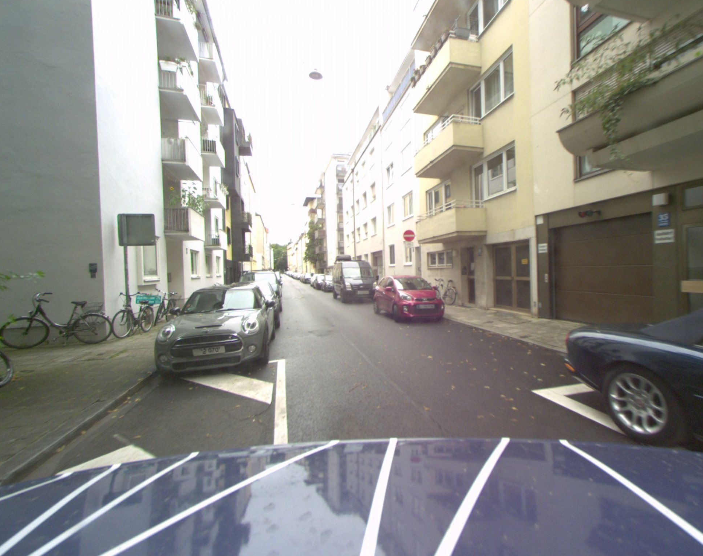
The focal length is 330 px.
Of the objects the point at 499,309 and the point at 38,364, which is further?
the point at 499,309

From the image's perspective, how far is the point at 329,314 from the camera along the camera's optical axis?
1385 centimetres

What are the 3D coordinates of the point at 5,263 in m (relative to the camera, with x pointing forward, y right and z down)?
(8.25, -7.33, -0.33)

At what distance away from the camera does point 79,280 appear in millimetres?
8601

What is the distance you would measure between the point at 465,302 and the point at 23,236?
12.7 m

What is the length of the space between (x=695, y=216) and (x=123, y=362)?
35.8 feet

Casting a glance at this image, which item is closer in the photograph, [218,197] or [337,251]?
[218,197]

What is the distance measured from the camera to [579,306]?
7.49 m

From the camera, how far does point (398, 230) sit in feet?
69.5

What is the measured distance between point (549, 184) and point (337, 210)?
1726 inches

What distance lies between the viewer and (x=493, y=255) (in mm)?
11017

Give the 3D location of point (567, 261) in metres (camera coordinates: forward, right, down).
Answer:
(7.77, 5.55, -0.41)

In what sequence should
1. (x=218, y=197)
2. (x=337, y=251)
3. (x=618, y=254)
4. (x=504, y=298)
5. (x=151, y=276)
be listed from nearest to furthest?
(x=618, y=254), (x=504, y=298), (x=151, y=276), (x=218, y=197), (x=337, y=251)

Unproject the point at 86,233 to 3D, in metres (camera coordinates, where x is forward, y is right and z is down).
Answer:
(8.63, -6.05, -1.06)

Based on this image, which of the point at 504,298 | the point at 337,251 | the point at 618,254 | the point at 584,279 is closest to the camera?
the point at 618,254

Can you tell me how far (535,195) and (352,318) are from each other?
23.9 feet

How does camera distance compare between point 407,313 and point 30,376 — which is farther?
point 407,313

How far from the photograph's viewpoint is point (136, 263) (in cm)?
1061

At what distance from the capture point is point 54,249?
8.48 m

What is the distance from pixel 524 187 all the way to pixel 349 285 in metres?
10.6

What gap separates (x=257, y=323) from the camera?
6.35 meters

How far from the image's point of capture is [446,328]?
9742 millimetres

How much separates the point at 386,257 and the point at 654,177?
19281mm
